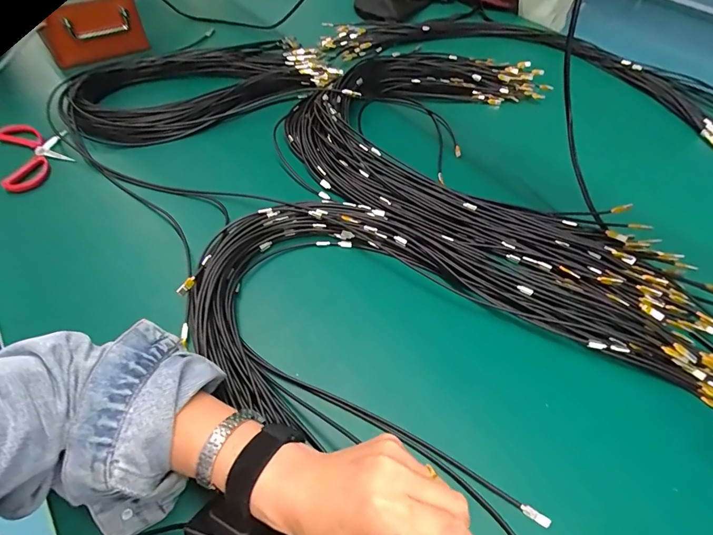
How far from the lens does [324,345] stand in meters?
0.418

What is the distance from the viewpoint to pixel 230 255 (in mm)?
453

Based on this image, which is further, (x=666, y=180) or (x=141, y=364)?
(x=666, y=180)

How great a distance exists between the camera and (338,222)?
1.617 feet

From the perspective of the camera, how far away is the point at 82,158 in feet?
1.875

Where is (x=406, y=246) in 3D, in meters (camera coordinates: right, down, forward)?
(0.063, -0.026, 0.480)

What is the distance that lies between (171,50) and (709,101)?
1.090 metres

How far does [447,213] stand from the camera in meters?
0.503

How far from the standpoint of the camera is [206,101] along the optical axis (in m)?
0.682

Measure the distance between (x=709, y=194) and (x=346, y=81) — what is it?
60.2 cm

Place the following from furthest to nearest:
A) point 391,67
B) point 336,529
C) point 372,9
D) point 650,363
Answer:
1. point 372,9
2. point 391,67
3. point 650,363
4. point 336,529

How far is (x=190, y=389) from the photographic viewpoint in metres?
0.291

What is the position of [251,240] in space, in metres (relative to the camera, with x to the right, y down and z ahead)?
(-0.129, -0.033, 0.471)

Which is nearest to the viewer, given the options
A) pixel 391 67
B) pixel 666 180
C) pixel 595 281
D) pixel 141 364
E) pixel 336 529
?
pixel 336 529

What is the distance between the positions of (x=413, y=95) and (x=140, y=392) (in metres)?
0.678

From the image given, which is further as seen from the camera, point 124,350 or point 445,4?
point 445,4

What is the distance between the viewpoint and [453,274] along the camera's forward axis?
0.454 m

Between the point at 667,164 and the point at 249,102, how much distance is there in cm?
70.0

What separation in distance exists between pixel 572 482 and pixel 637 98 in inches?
29.19

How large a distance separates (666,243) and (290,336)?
0.524m

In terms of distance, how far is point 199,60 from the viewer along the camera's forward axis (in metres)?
0.763

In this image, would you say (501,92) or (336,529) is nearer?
(336,529)

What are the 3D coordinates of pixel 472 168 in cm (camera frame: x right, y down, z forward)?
(19.9, -17.0, 65.6)
